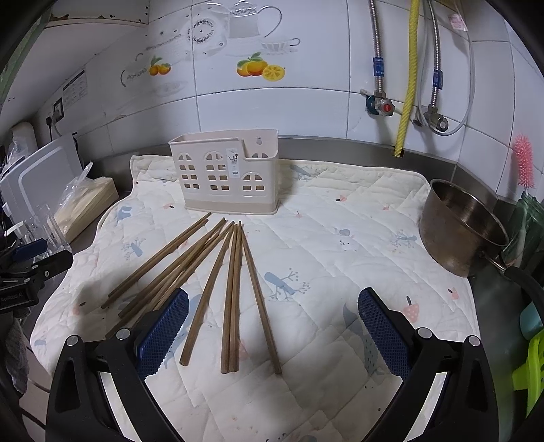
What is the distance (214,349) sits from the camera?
0.19 metres

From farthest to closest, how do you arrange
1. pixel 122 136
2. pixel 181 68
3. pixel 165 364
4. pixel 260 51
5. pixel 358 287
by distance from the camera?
1. pixel 122 136
2. pixel 181 68
3. pixel 260 51
4. pixel 358 287
5. pixel 165 364

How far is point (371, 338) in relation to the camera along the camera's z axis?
0.609 feet

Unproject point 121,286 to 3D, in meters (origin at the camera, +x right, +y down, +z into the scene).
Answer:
(-0.219, 0.081, 0.242)

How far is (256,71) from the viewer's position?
33.5 cm

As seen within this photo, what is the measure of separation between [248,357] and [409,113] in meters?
0.52

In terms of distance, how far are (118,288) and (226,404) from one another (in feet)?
0.73

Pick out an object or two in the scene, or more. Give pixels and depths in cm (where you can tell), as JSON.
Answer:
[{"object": "yellow hose", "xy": [412, 78], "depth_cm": 25.9}, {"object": "metal pot", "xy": [466, 226]}, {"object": "cream quilted mat", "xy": [340, 245], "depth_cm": 30.7}, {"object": "beige utensil holder", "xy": [226, 177], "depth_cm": 34.0}]

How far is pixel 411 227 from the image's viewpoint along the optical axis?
1.094ft

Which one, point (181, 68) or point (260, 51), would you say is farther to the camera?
point (181, 68)

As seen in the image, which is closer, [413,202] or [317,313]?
[317,313]

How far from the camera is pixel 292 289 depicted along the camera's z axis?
250 mm

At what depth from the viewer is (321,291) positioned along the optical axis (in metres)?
0.24

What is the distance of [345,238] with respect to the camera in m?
0.32

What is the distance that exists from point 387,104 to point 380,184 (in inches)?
7.00

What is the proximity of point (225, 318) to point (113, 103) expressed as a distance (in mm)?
627

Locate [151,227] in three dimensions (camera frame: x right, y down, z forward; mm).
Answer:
(-234, -6, 359)

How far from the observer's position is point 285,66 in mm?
323
